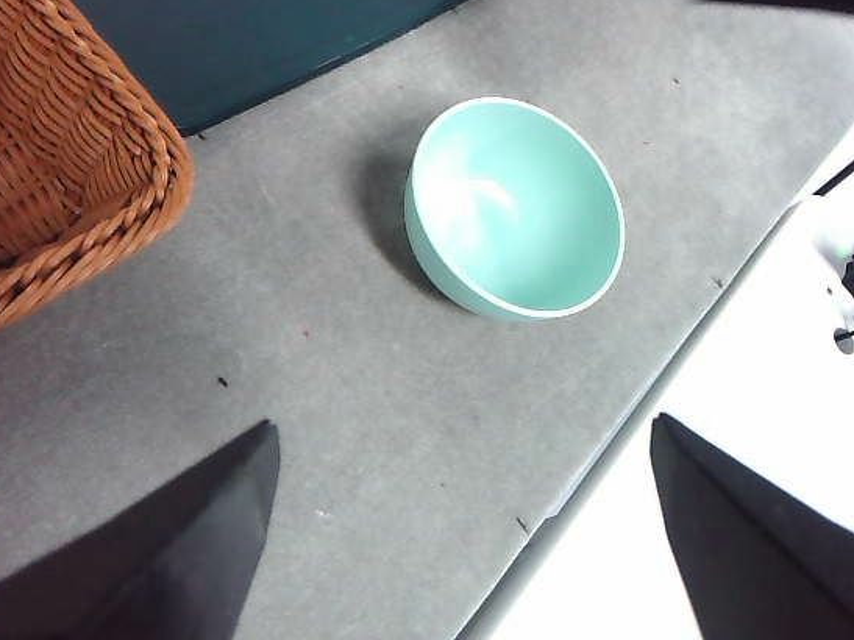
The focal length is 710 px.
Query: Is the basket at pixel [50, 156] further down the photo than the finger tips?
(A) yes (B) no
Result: B
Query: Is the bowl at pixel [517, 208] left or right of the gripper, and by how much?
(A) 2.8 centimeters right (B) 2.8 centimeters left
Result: A
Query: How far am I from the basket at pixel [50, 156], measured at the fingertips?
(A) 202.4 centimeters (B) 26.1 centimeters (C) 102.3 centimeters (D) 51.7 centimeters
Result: B
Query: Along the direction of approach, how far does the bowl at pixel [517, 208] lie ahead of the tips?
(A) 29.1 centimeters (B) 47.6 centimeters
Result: A
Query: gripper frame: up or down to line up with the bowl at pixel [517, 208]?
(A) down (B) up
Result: A
